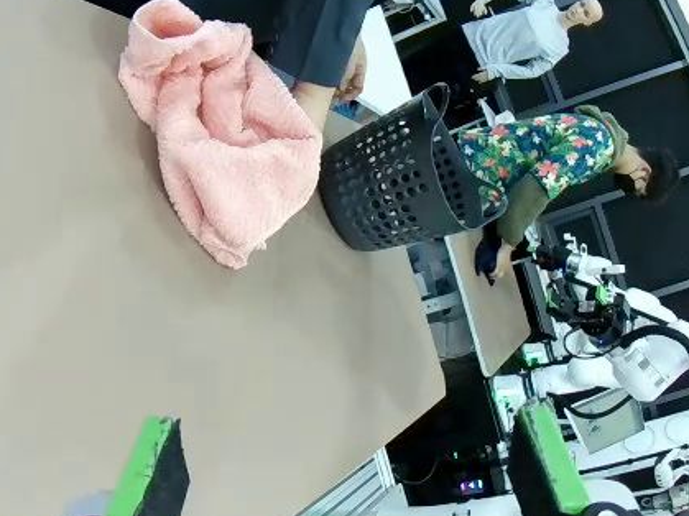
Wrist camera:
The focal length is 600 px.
Input: Which has the larger depth value, the spot at pixel (536, 22) or the table seen at (25, 285)?
Output: The spot at pixel (536, 22).
Input: Do you have the basket in sight? Reply YES or NO.
Output: YES.
Input: How far are the spot at pixel (448, 281) and the spot at pixel (334, 347) from each other (inches)? Roughly is fine.
Output: 62in.
Input: Tell me how far into the scene the spot at pixel (411, 229) sits, measured from the camera. (in inches) Roughly is fine.
Output: 36in.
Input: Tell me the distance from the viewpoint to the towel seen at (212, 129). (in inches) Roughly is fine.
Output: 26in.
